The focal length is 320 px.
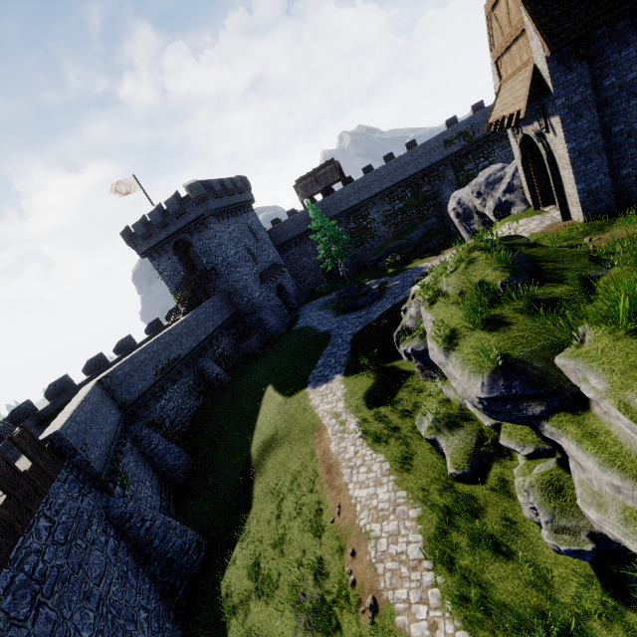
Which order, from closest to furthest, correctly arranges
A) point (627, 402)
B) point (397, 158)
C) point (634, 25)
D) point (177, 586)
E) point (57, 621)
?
1. point (627, 402)
2. point (57, 621)
3. point (634, 25)
4. point (177, 586)
5. point (397, 158)

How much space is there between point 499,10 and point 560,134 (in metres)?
5.90

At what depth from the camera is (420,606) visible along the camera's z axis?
7.66 meters

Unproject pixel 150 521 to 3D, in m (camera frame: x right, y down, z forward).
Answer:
(-7.45, 8.99, 14.14)

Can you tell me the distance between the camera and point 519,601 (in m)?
6.89

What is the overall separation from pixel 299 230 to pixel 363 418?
33906mm

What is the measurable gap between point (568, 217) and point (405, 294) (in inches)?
376

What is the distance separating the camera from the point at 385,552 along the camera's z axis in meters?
9.16

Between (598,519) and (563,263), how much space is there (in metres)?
6.51

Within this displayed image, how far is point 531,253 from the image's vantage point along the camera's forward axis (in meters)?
10.1

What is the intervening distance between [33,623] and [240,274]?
2839 centimetres

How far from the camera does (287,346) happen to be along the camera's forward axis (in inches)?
1139

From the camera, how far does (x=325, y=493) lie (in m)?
13.2

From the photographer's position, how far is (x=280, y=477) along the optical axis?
15867mm

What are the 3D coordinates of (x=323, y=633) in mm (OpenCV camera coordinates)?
(154, 8840, 8938)

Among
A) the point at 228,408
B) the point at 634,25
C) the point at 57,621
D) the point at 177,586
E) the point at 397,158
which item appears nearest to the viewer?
the point at 57,621

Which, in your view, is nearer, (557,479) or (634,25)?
(557,479)

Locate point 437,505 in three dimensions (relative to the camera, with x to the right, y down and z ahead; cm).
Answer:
(358, 562, 959)

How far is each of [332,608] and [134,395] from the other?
1868 cm

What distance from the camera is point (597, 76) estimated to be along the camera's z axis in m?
10.4

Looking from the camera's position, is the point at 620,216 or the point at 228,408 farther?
the point at 228,408

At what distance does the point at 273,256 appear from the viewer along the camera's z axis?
40.2 meters

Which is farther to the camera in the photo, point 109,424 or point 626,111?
point 109,424
